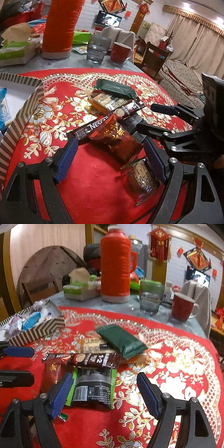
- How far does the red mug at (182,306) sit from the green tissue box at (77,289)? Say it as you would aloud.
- Forty-one centimetres.
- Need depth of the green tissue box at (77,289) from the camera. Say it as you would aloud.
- Forty-one centimetres.
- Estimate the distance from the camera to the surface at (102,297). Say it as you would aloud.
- Forty-four centimetres.
